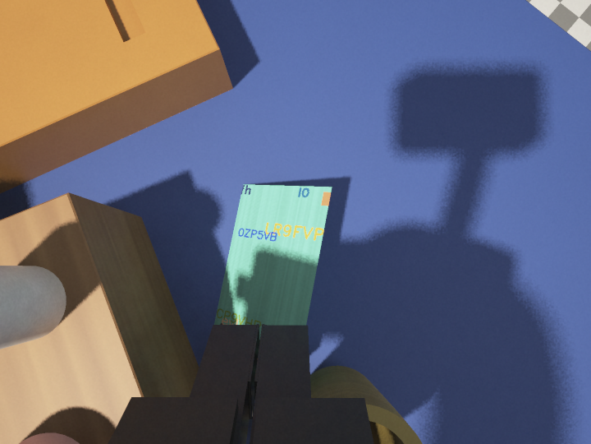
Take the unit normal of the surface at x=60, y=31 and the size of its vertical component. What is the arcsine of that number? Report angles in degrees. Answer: 90
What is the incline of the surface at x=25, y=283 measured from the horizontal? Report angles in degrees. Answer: 90
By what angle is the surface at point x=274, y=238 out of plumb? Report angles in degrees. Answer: 49
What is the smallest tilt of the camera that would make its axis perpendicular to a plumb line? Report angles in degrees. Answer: 84
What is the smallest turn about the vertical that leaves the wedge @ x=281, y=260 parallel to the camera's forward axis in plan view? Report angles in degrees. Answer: 9
